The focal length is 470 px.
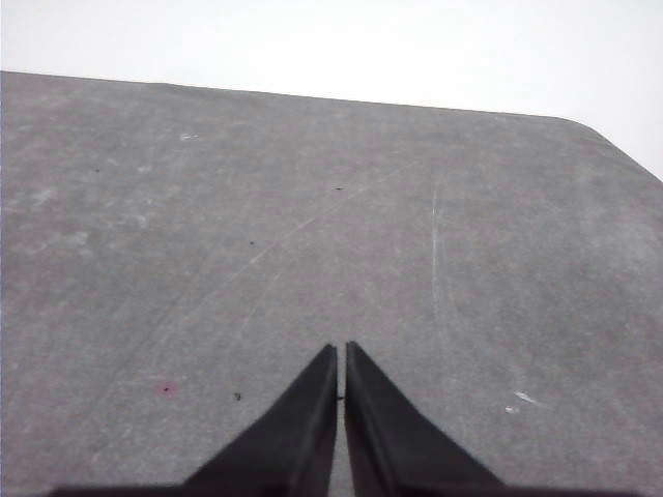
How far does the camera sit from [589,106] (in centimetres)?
71.0

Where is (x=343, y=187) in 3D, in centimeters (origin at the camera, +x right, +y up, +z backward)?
(0.3, 5.8, -45.8)

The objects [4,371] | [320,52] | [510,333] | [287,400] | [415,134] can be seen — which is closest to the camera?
[287,400]

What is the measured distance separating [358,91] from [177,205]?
39.1 centimetres

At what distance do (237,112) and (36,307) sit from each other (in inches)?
15.42

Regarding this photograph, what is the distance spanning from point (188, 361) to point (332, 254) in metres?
0.140

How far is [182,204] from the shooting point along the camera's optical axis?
402 millimetres

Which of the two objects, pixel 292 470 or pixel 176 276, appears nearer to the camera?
pixel 292 470

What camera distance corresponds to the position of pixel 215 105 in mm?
627

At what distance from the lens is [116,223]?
14.50 inches

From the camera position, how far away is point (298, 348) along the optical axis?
27.7 centimetres

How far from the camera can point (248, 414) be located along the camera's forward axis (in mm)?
236

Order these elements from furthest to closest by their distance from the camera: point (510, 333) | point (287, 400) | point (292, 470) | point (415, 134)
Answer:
point (415, 134), point (510, 333), point (287, 400), point (292, 470)

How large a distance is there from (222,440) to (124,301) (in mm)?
123

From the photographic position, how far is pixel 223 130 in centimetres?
55.0

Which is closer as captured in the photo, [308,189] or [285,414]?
[285,414]

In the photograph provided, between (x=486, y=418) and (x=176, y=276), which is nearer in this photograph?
(x=486, y=418)

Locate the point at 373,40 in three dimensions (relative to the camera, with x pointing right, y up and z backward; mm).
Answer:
(46, 289, -659)

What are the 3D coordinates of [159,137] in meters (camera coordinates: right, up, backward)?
(-0.200, 0.121, -0.517)

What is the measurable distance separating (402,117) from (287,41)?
0.192 metres

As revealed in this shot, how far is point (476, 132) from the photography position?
62.9 centimetres

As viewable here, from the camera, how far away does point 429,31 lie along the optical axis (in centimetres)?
65.3

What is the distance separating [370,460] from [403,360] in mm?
201
